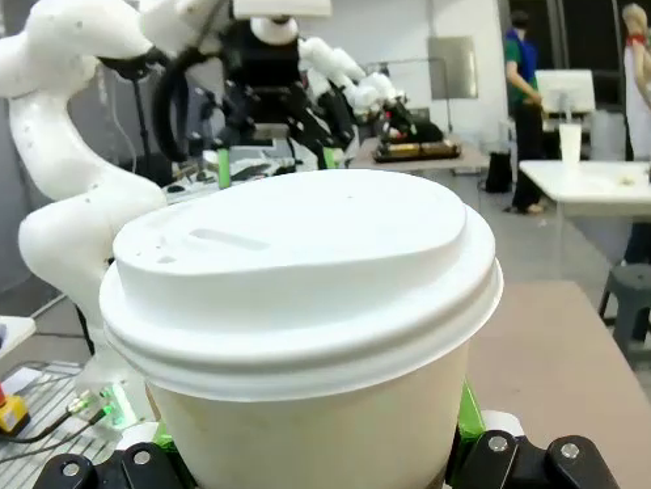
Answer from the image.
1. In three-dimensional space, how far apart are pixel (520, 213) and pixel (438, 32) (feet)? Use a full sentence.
The real-world distance between pixel (520, 213) and pixel (438, 32) is approximately 9.8 feet.
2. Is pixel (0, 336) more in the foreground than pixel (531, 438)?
no
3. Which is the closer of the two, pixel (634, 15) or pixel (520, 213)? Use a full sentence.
From the camera's viewpoint, the closer of pixel (634, 15) and pixel (520, 213) is pixel (634, 15).
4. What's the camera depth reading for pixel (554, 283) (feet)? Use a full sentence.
The estimated depth of pixel (554, 283) from the camera is 2.6 feet.
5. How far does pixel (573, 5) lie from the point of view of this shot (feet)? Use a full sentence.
The camera is separated from pixel (573, 5) by 16.7 feet.
